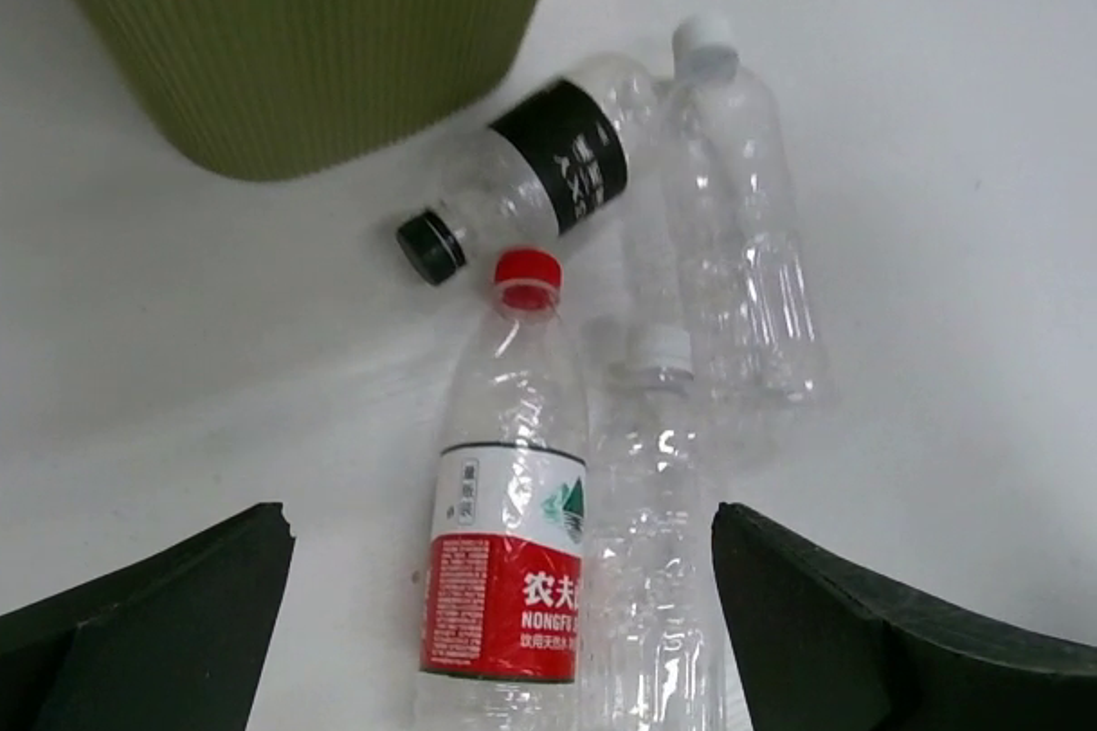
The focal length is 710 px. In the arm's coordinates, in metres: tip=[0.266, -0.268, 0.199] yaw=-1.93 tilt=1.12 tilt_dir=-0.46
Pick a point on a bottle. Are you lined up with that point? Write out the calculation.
Bottle: pixel (498, 641)
Going straight down, the gripper lands at: (447, 554)
Gap right in the picture ≈ 0.019 m
Gap up in the picture ≈ -0.033 m
Picture right, in the arm's axes = (cos(yaw), sin(yaw)) = (cos(-1.93), sin(-1.93)) = (-0.352, -0.936)
Picture up, in the arm's axes = (-sin(yaw), cos(yaw)) = (0.936, -0.352)
Move = gap right × picture right + gap up × picture up = 0.019 × (-0.352, -0.936) + (-0.033) × (0.936, -0.352) = (-0.038, -0.006) m
New position = tip + move = (0.266, -0.268) + (-0.038, -0.006) = (0.228, -0.274) m
Length of the move = √((-0.038)² + (-0.006)²) = 0.038 m
Lined up (within 0.02 m)? 0.038 ≥ 0.02, so no
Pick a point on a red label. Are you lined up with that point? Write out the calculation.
Red label: pixel (503, 591)
Going straight down, the gripper lands at: (447, 554)
Gap right in the picture ≈ 0.020 m
Gap up in the picture ≈ -0.015 m
Picture right, in the arm's axes = (cos(yaw), sin(yaw)) = (cos(-1.93), sin(-1.93)) = (-0.352, -0.936)
Picture up, in the arm's axes = (-sin(yaw), cos(yaw)) = (0.936, -0.352)
Move = gap right × picture right + gap up × picture up = 0.020 × (-0.352, -0.936) + (-0.015) × (0.936, -0.352) = (-0.021, -0.013) m
New position = tip + move = (0.266, -0.268) + (-0.021, -0.013) = (0.245, -0.281) m
Length of the move = √((-0.021)² + (-0.013)²) = 0.025 m
Lined up (within 0.02 m)? 0.025 ≥ 0.02, so no
